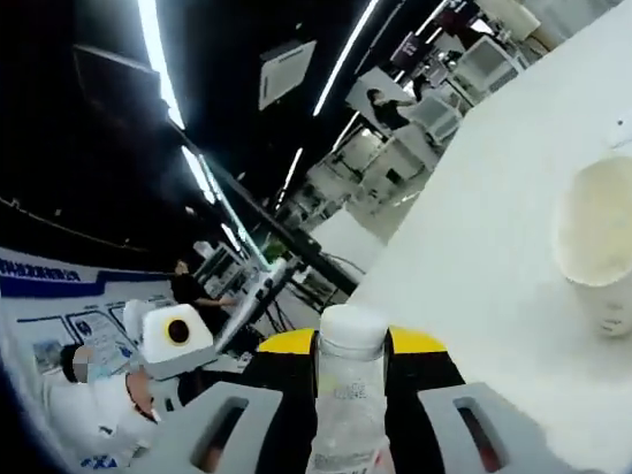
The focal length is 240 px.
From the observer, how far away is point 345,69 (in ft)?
15.12

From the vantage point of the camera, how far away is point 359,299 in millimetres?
436

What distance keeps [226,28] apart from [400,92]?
3907 mm

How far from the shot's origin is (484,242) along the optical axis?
237mm

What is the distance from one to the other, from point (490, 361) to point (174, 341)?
0.26m

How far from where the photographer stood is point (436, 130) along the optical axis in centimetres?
231.4

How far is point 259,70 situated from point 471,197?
319.3cm

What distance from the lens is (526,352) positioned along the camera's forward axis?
107 millimetres

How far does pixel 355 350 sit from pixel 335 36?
4.47m

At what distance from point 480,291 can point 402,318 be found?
11.4 cm

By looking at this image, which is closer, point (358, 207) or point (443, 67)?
point (443, 67)

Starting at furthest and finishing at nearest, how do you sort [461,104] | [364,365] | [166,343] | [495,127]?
[461,104] > [495,127] > [166,343] > [364,365]

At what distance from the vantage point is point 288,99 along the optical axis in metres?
3.89

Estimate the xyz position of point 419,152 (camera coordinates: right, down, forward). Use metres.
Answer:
(1.467, -1.209, 3.093)

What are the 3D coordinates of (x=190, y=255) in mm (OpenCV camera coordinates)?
(-2781, 455, 4846)

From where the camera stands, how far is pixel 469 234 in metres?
0.28

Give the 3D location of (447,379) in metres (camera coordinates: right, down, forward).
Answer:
(0.041, 0.048, 0.061)

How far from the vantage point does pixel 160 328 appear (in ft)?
0.55

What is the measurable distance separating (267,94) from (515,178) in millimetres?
3364

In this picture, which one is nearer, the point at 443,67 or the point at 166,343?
the point at 166,343

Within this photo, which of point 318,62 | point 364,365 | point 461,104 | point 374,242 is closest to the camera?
point 364,365

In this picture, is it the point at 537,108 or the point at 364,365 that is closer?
the point at 364,365

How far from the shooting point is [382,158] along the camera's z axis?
161.42 inches
